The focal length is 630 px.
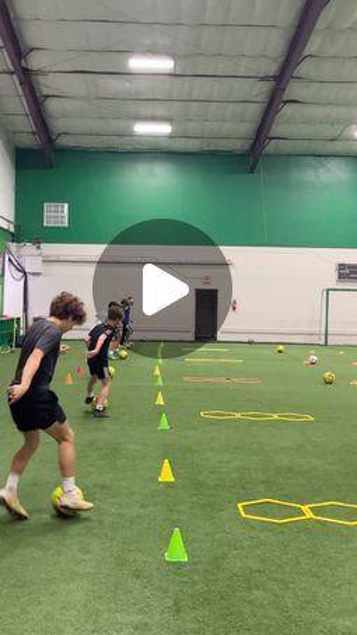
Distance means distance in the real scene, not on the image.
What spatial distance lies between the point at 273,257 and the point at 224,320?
3.01 m

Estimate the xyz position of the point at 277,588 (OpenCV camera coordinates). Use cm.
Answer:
(56, 152, 362)

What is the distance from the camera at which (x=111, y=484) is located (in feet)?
18.0

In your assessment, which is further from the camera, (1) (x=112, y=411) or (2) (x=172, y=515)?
(1) (x=112, y=411)

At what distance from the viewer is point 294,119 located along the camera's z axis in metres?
20.7

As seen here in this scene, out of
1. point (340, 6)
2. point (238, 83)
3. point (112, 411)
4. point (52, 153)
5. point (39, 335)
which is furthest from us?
point (52, 153)

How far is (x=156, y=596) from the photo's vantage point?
11.4ft

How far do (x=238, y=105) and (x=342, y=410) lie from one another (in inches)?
519

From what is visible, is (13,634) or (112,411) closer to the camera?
(13,634)

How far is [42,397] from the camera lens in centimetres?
437

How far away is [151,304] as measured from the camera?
24062mm

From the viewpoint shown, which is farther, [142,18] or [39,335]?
[142,18]

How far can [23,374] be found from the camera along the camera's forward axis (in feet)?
14.0

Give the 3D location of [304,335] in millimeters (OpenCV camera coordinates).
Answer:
(4762, 675, 23860)

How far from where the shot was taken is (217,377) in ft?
43.3

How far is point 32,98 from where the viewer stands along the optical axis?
18.8m

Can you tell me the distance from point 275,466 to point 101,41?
1356 centimetres

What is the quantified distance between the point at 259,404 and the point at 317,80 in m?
12.1

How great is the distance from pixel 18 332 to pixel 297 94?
11824 millimetres

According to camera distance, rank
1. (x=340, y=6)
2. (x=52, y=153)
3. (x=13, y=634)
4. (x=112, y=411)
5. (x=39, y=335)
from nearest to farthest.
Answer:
(x=13, y=634) → (x=39, y=335) → (x=112, y=411) → (x=340, y=6) → (x=52, y=153)

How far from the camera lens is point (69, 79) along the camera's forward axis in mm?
18269

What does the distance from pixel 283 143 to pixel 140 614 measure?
2124 cm

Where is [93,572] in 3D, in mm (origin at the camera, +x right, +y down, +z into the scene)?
(-506, 1501, 3753)
